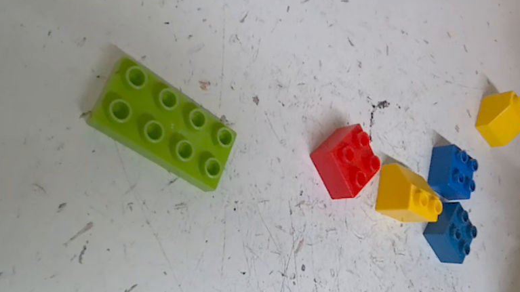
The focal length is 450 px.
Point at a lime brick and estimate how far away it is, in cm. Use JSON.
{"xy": [146, 116], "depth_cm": 20.1}
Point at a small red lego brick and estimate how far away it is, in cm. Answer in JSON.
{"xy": [345, 161], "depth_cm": 26.4}
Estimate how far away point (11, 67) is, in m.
0.18
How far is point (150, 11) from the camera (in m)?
0.22
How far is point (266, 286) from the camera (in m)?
0.25
